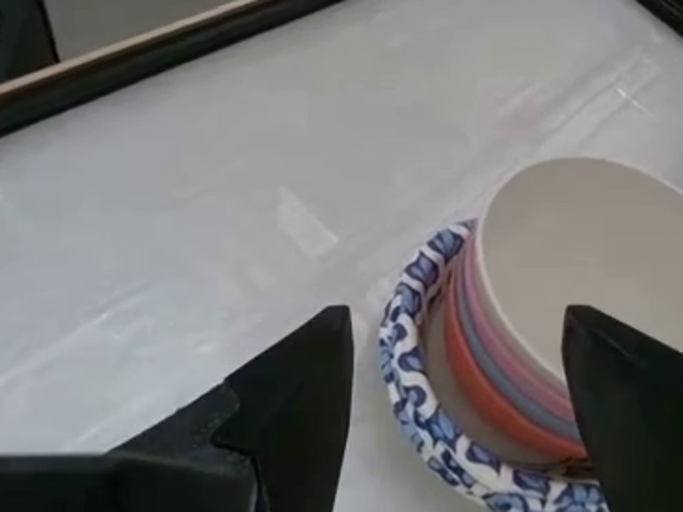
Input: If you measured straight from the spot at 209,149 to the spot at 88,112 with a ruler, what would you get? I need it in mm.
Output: about 93 millimetres
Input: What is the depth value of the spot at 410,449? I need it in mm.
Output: about 367 millimetres
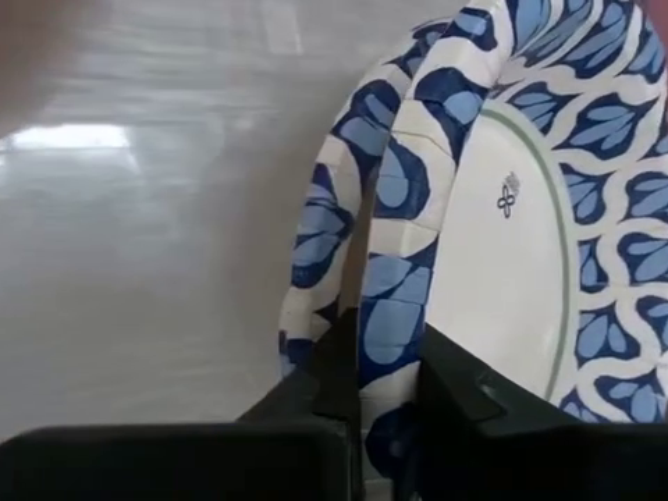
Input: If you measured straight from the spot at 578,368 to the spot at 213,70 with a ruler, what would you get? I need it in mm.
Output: about 186 millimetres
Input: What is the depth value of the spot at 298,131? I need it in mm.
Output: about 172 millimetres
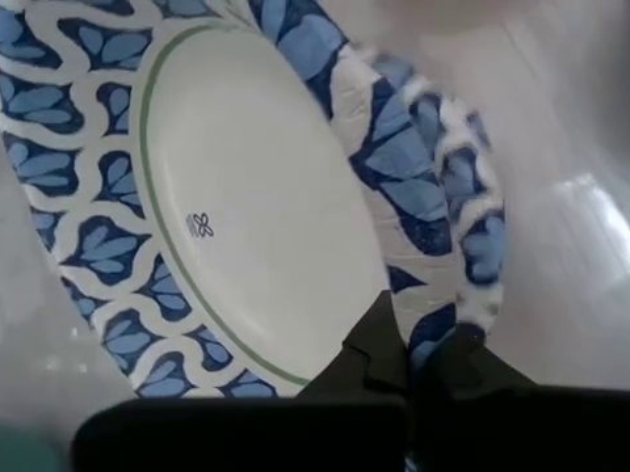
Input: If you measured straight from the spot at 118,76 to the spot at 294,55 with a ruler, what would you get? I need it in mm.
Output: about 112 millimetres
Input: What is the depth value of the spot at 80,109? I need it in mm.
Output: about 163 millimetres
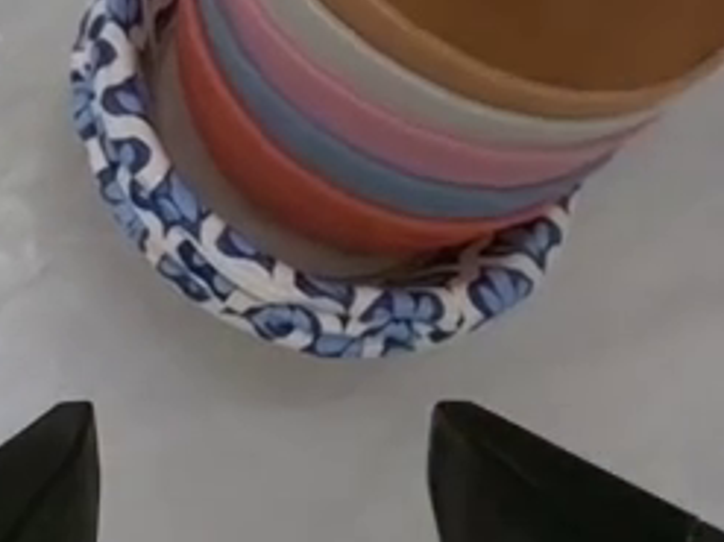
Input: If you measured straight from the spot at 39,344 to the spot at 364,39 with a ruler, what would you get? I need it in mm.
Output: about 165 millimetres
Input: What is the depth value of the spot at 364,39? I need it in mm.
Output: about 227 millimetres
